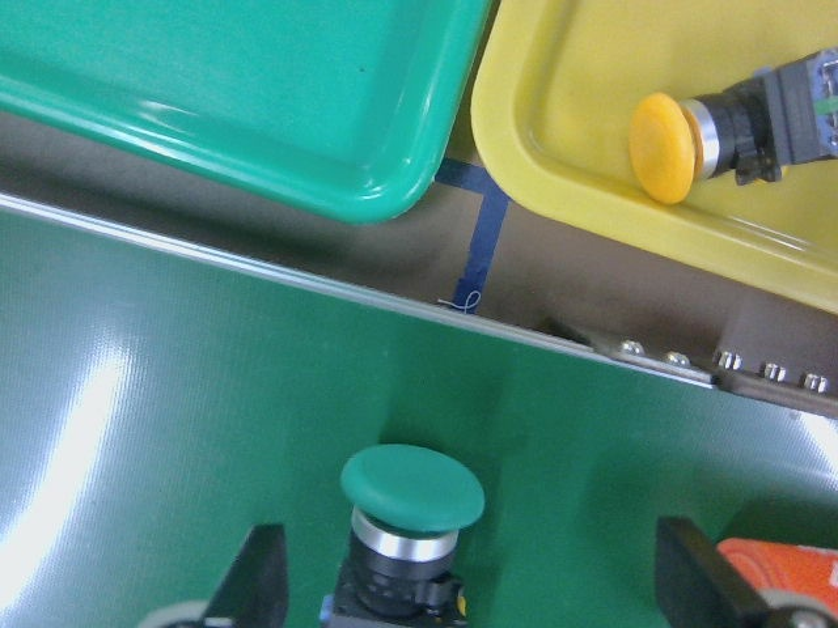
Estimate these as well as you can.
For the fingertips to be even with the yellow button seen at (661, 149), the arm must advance 6 centimeters.
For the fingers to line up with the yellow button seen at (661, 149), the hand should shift 7 centimeters to the right.
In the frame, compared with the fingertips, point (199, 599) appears lower.
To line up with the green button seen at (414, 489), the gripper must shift left.
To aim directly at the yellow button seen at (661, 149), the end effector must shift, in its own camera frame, up.
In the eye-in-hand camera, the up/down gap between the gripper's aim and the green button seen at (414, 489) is 1 centimeter up.
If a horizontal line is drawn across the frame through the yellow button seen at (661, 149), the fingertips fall below it.
